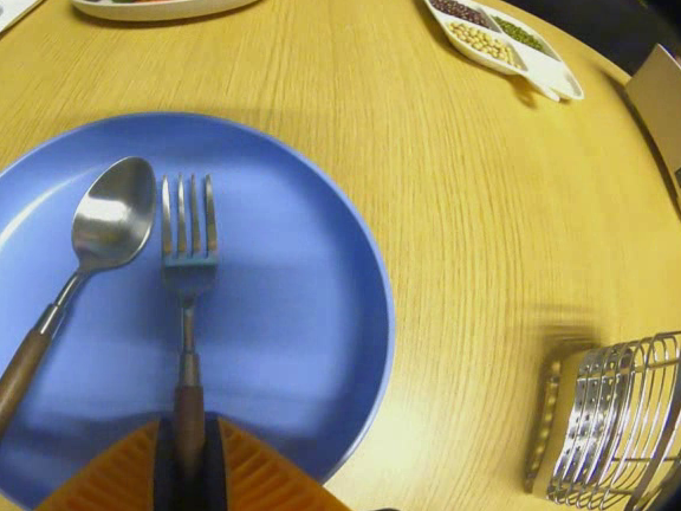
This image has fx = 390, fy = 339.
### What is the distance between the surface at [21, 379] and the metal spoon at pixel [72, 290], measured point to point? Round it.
5 cm

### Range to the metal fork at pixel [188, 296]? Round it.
15 cm

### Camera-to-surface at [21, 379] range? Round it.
11 cm

